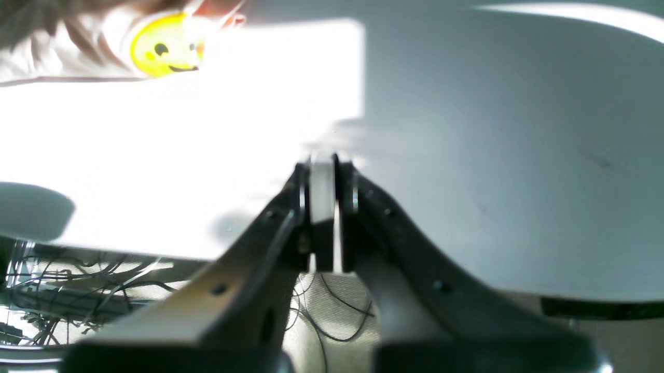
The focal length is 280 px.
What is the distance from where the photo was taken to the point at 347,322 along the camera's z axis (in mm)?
817

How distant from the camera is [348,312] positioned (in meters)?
0.826

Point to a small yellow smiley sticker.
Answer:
(162,52)
